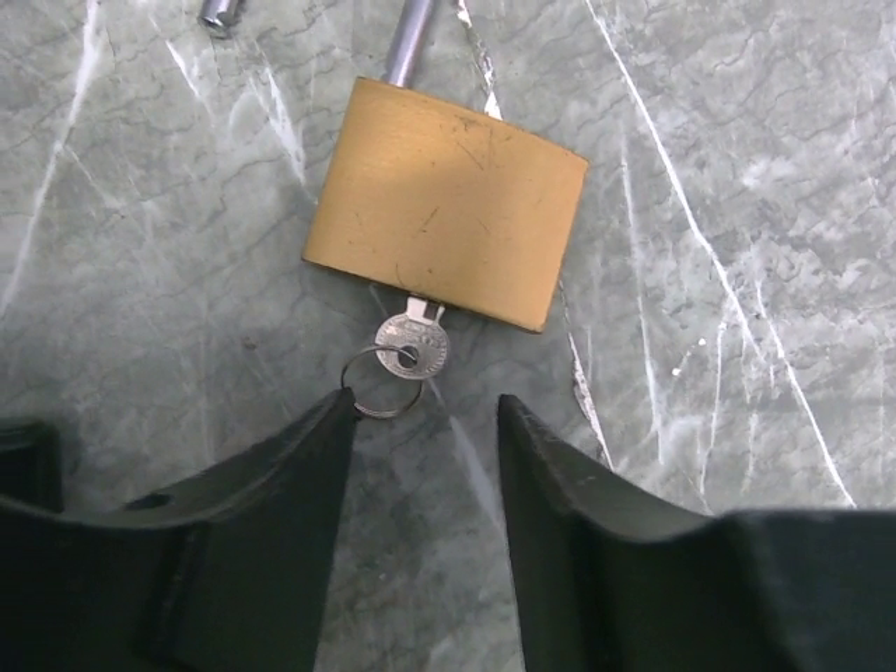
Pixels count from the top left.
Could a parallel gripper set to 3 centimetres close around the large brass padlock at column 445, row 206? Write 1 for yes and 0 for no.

0

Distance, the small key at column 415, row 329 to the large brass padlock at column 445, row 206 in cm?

My estimate is 3.6 centimetres.

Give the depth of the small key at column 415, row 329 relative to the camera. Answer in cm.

The camera is 15.6 centimetres from the small key at column 415, row 329.

